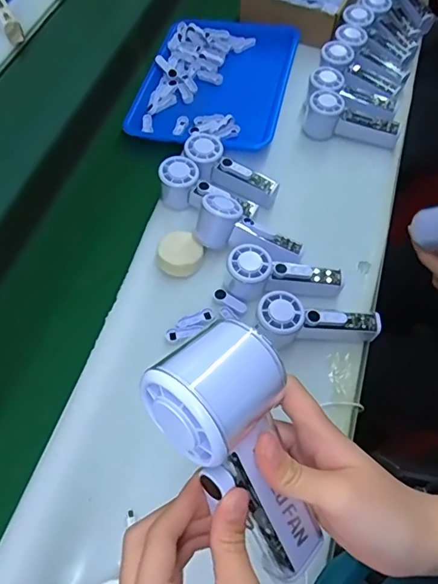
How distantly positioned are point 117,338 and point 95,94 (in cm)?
62.7

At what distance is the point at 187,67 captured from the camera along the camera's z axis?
0.866 metres

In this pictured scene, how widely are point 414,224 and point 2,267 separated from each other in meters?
0.561

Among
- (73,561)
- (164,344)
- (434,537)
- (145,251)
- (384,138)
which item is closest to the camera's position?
(434,537)

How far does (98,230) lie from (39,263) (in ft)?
0.314

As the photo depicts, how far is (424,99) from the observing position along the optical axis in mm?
976

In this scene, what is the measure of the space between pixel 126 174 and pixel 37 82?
368 mm

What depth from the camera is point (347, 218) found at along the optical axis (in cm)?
72.8

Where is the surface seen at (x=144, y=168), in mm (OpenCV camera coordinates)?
(-118, -197, 738)

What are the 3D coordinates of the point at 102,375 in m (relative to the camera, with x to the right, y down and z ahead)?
(-0.145, 0.104, 0.578)

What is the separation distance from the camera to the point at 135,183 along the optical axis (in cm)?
72.3

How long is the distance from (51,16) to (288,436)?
0.994 meters

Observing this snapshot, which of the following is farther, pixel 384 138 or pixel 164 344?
pixel 384 138

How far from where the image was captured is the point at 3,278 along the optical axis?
2.064 feet

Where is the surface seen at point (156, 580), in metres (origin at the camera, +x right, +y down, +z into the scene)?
(-0.028, 0.131, 0.211)

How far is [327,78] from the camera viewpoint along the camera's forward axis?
0.765m

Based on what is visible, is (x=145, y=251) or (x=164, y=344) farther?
(x=145, y=251)

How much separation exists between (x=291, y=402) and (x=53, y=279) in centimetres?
48.0

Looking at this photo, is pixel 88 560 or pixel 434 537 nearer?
pixel 434 537

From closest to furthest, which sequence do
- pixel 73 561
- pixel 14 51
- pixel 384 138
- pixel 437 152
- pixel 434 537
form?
1. pixel 434 537
2. pixel 73 561
3. pixel 384 138
4. pixel 14 51
5. pixel 437 152

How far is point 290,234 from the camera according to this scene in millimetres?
753

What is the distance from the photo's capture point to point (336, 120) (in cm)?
75.7

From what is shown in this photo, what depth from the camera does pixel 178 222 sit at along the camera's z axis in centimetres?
68.5
